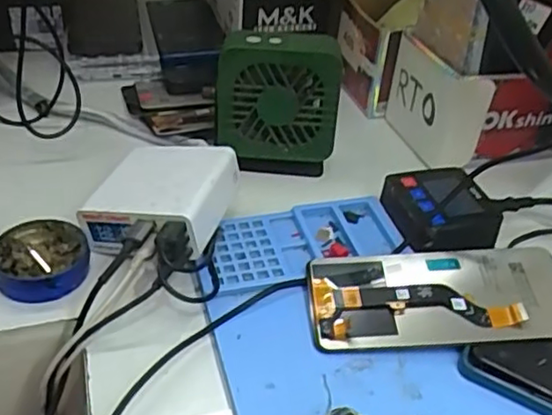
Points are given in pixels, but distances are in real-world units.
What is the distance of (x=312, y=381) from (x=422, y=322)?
0.262 ft

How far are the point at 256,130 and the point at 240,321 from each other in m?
0.17

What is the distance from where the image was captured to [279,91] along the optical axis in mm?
497

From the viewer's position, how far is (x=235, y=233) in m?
0.46

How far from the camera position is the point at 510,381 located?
0.39 m

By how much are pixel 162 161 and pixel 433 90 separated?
0.24 m

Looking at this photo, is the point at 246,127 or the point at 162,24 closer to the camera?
the point at 246,127

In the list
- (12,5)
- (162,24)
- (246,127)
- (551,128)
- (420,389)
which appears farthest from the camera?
(162,24)

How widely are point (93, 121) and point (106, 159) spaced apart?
47 millimetres

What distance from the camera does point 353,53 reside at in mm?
628

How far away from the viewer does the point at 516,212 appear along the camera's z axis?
50.8 centimetres

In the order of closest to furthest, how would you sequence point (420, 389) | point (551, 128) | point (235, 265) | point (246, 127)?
point (420, 389) → point (235, 265) → point (246, 127) → point (551, 128)

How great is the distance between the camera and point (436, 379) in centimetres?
38.7

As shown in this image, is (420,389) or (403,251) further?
(403,251)

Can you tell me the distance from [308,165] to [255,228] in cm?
9.5

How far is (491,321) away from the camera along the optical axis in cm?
40.2

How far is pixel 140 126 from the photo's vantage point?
56.5cm

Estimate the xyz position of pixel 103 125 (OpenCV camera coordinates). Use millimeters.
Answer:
(-154, -73, 570)

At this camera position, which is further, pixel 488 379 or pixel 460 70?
pixel 460 70

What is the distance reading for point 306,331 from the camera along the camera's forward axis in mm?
397

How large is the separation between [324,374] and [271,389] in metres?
0.03

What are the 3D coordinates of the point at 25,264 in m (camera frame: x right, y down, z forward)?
(-0.163, 0.037, 0.418)

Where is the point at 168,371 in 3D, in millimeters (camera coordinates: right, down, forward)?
(-62, 95, 377)
